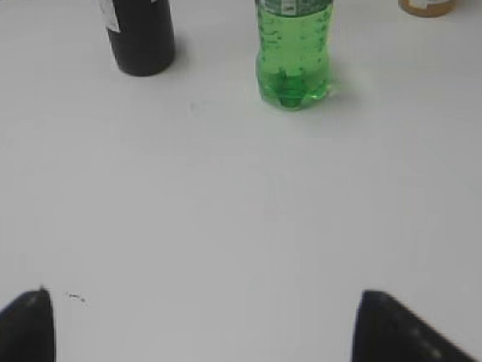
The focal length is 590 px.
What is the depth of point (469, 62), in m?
0.507
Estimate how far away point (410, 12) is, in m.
0.562
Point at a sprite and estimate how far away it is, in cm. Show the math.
Pixel: (294, 5)
Endpoints: (255, 8), (332, 8)
Apparent size = 332 − 255 = 77 px
Actual size ≈ 5.5 cm
Distance = focal length × actual size ÷ apparent size = 590 × 5.5 ÷ 77 = 42.1 cm
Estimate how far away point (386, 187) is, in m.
0.428
